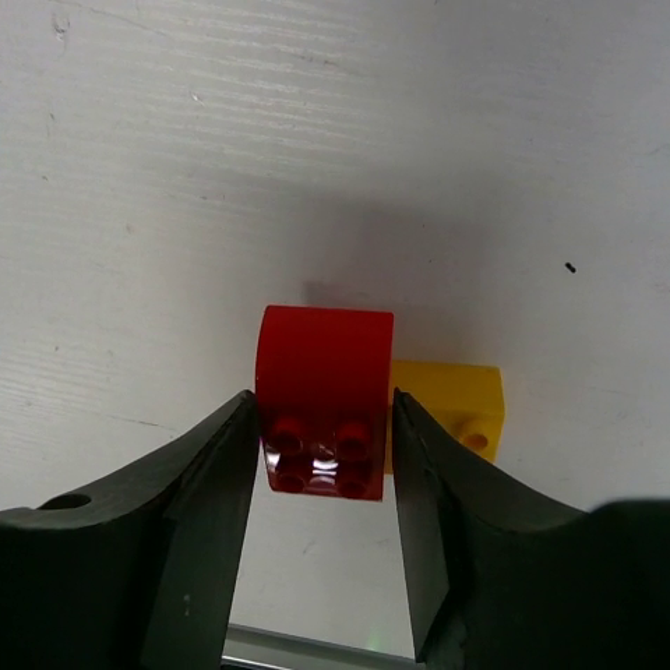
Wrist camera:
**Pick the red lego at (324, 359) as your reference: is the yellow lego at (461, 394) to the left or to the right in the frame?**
right

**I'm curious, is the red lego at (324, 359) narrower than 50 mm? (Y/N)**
Y

